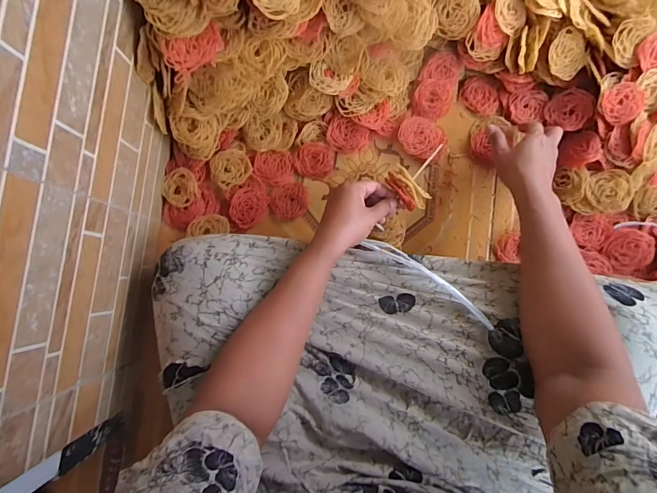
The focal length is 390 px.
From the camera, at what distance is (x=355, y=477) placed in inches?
16.26

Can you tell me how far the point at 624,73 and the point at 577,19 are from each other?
0.101 metres

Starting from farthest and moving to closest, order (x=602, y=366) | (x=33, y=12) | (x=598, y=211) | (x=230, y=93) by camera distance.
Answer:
1. (x=598, y=211)
2. (x=230, y=93)
3. (x=602, y=366)
4. (x=33, y=12)

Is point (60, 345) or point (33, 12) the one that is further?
point (60, 345)

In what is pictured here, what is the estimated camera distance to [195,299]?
0.443 metres

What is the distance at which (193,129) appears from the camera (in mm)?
540

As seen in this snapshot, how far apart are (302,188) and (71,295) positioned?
1.058ft

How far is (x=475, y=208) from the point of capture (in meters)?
0.598

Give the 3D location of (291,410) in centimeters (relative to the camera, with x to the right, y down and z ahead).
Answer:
(-4.2, 18.5, 43.9)

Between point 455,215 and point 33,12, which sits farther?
point 455,215

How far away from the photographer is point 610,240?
0.577 m

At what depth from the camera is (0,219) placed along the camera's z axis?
0.300 meters

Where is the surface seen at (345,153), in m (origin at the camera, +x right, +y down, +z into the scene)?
(0.026, -0.140, 0.589)

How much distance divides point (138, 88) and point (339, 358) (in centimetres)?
41.0

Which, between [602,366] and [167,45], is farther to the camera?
[167,45]

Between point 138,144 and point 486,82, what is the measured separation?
0.512 meters

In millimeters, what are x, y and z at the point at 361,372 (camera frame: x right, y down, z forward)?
(40, 151, 466)

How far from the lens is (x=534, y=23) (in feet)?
1.822

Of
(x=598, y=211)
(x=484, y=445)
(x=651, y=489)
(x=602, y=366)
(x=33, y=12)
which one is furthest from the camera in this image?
(x=598, y=211)

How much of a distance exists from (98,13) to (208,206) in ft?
0.874

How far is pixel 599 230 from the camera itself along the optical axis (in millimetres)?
580

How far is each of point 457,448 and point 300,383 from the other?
18.7 cm

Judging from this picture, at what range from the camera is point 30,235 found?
0.330 m
